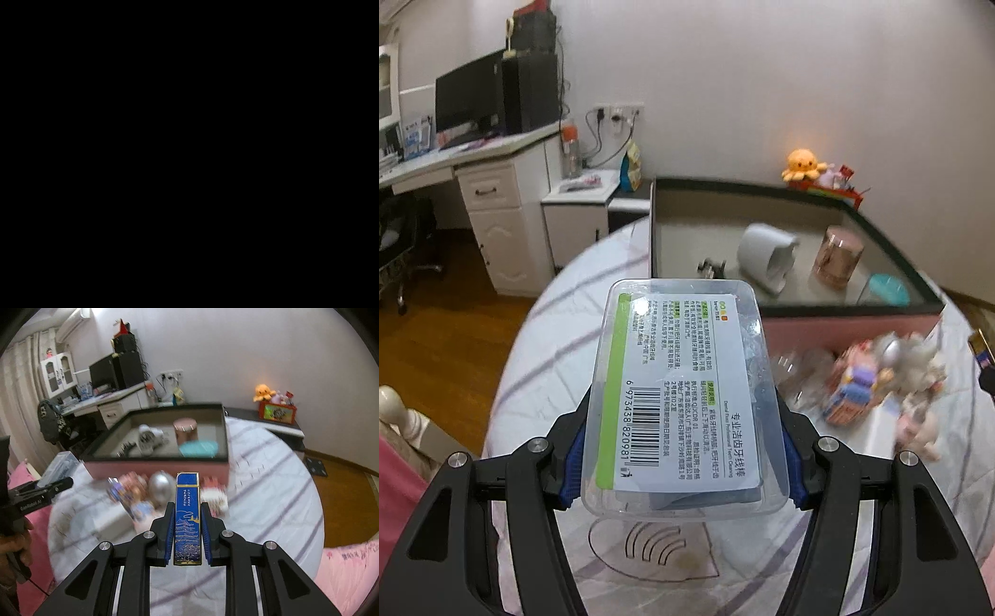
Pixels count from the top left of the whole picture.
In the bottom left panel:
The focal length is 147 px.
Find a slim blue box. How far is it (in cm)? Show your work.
Pixel: (188, 516)
Endpoints: (174, 519), (199, 519)
Size in the image = 199 - 174 = 25 px
Physical size ~ 1.7 cm
Distance from the camera = focal length * physical size / size in the image = 147 * 1.7 / 25 = 10.0 cm
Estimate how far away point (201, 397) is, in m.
1.323
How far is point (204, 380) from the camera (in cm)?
118.9
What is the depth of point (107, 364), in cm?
113.2
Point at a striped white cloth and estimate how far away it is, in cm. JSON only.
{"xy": [260, 498], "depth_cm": 19.7}
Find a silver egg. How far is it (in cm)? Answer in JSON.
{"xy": [161, 488], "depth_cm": 19.9}
